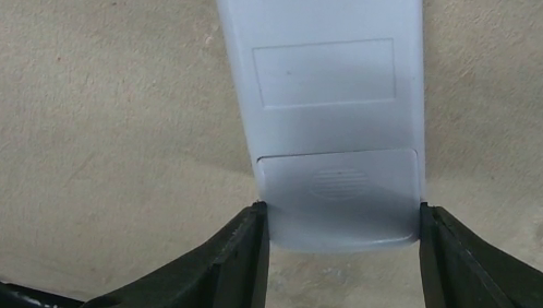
Verify: the point at column 285, row 118 has smaller depth from the camera than the point at column 210, row 260.
Answer:
No
Verify: the point at column 192, row 214 has smaller depth from the camera than the point at column 212, row 16.
Answer:
No
Verify: the point at column 347, row 119 has smaller depth from the camera than the point at column 200, row 215.
Answer:
Yes
Find the distance between the point at column 518, row 111 and the camera. [cm]
Answer:
It's roughly 14.2cm from the lens.
Now find how far the point at column 518, row 111 is from the point at column 347, row 119. [cm]
Answer:
About 5.9cm apart.
